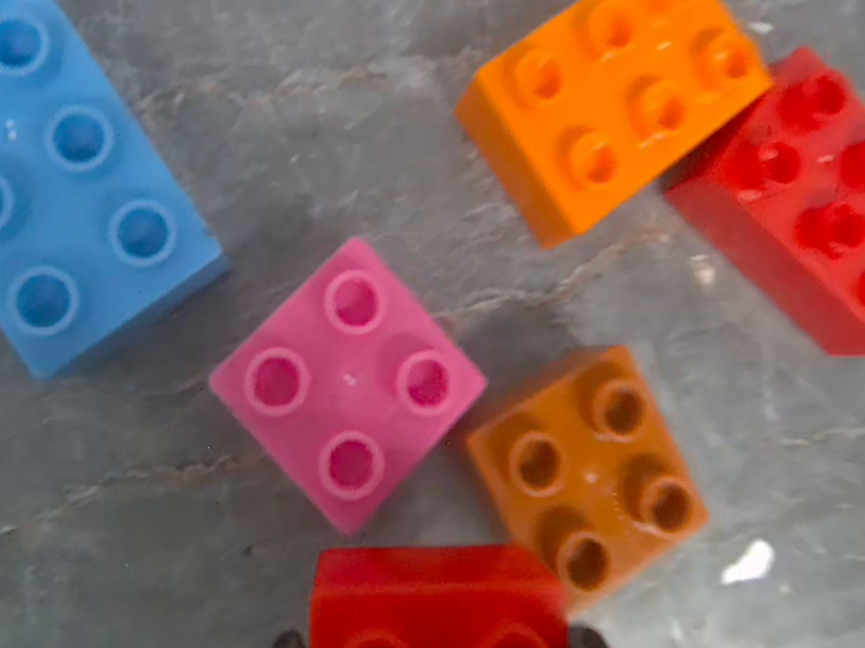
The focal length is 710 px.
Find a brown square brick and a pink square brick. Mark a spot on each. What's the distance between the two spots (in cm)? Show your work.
Brown square brick: pixel (587, 467), depth ≈ 11.5 cm
Pink square brick: pixel (349, 379), depth ≈ 11.1 cm
Offset in the image plane ≈ 4.1 cm
Depth offset = 11.5 − 11.1 = 0.4 cm
Straight-line distance = √(offset in the image plane² + depth offset²) = √(4.1² + 0.4²) = 4.1 cm
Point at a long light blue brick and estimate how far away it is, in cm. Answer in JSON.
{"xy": [2, 130], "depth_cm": 10.5}
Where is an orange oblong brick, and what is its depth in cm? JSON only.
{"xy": [609, 89], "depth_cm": 12.4}
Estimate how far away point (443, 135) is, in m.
0.138
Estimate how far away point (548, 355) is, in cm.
13.6
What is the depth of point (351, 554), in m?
0.096
